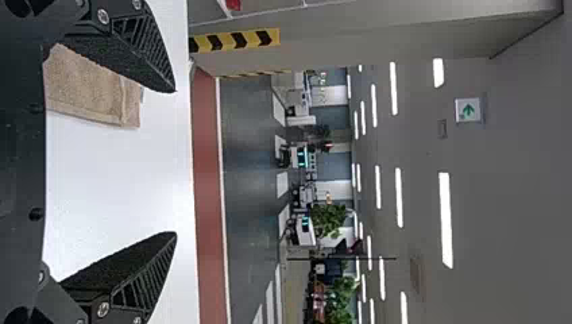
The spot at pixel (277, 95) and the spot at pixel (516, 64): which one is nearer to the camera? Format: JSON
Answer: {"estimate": "spot at pixel (516, 64)"}
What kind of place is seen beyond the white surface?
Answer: It is a large indoor space with a grey floor and rows of ceiling lights.
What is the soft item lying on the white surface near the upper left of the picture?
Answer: A folded brown towel
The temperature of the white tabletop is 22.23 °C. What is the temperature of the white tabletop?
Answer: The white tabletop is at 22.23 °C.
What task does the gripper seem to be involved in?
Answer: Handling a brown cloth
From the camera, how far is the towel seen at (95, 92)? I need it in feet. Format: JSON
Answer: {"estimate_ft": 1.1}
